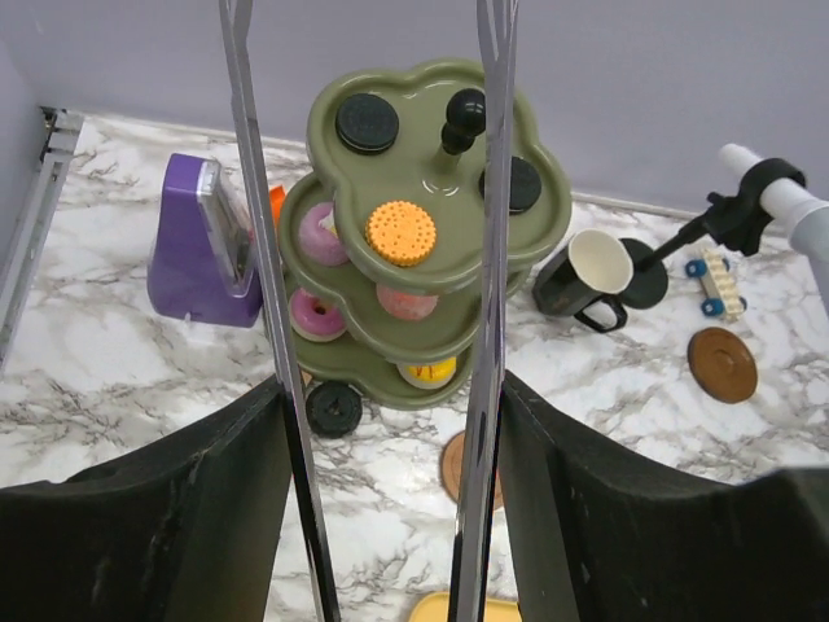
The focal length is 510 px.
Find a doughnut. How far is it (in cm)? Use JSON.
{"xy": [320, 242], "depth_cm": 43.9}
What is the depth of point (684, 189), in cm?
77.1
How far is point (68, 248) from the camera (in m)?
0.533
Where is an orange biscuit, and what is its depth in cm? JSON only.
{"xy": [402, 233], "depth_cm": 34.6}
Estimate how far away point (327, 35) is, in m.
0.516
